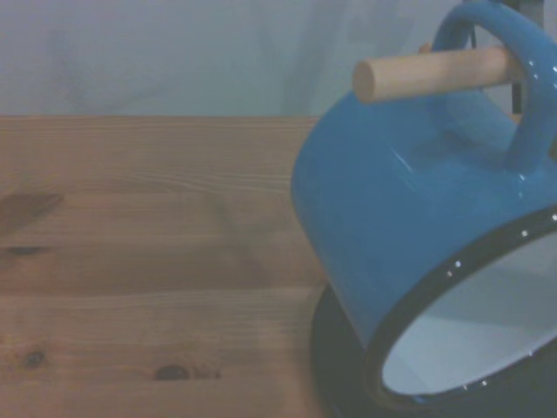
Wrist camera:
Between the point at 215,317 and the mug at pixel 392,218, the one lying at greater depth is the point at 215,317.
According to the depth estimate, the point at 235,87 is 79.7 centimeters from the camera.
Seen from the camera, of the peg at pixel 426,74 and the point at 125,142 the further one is the point at 125,142.
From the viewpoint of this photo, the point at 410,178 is 14.8 centimeters away.
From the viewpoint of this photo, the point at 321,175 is 17.1 centimeters away.
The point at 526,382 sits 30.8 centimeters from the camera.
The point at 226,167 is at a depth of 41.1 centimeters.
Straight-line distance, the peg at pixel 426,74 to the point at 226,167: 29.6 centimeters.
